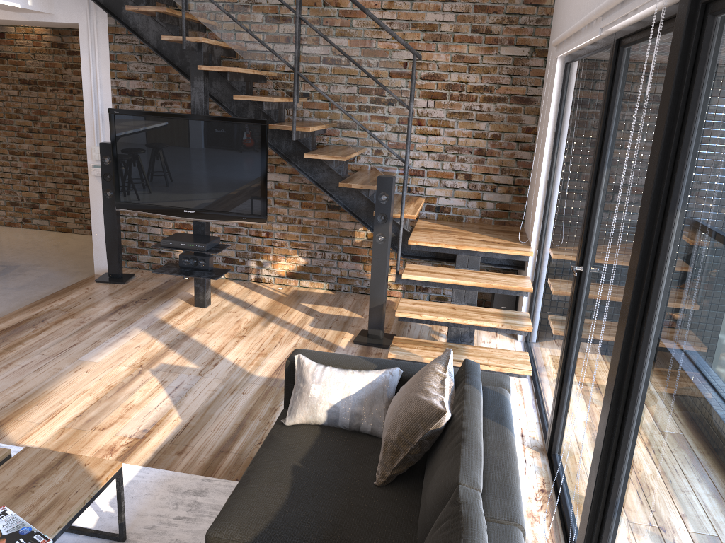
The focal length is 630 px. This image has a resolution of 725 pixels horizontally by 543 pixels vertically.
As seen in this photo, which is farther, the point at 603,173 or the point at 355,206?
the point at 355,206

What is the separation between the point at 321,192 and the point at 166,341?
6.22ft

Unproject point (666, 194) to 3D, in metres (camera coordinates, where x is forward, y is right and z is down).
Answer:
(1.81, 0.88, -0.25)

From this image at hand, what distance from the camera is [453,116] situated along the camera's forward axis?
5.09 m

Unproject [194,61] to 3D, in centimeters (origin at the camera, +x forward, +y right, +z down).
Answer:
(452, -121, -158)

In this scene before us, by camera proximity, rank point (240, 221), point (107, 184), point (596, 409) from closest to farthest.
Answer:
point (596, 409) → point (240, 221) → point (107, 184)

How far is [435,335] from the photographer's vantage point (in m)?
4.78

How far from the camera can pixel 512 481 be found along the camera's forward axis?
78.7 inches

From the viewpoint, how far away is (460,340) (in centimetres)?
418

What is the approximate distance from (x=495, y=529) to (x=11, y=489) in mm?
1631

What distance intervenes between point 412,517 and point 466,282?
2.32 metres

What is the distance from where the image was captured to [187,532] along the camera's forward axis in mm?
2521

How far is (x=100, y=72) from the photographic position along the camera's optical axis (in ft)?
18.0

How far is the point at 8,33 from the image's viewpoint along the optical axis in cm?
737

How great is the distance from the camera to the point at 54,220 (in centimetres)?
795

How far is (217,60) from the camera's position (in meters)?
4.85

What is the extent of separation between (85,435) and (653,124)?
2.90 m

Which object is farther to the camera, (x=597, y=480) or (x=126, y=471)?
(x=126, y=471)

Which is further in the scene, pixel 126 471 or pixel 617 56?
pixel 126 471

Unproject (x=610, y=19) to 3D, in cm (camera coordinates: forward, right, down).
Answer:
(251, 99, -105)

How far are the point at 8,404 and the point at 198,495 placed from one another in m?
1.40

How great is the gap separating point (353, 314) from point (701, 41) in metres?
3.69

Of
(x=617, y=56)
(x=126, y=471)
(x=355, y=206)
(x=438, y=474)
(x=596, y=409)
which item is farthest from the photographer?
(x=355, y=206)
